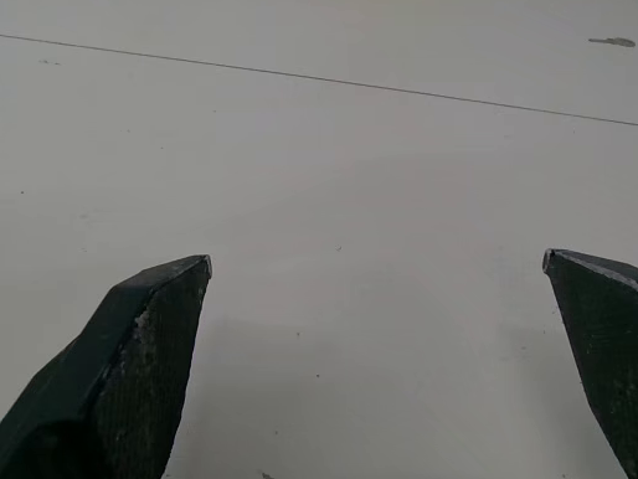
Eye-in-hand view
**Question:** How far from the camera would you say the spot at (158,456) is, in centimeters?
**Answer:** Estimated at 7.6 cm.

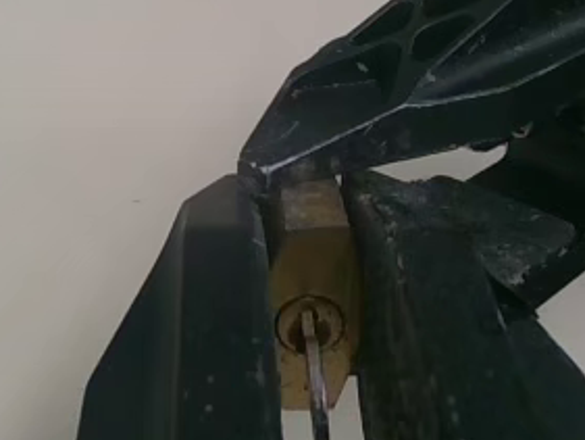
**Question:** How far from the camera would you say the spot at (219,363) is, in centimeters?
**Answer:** Estimated at 6.6 cm.

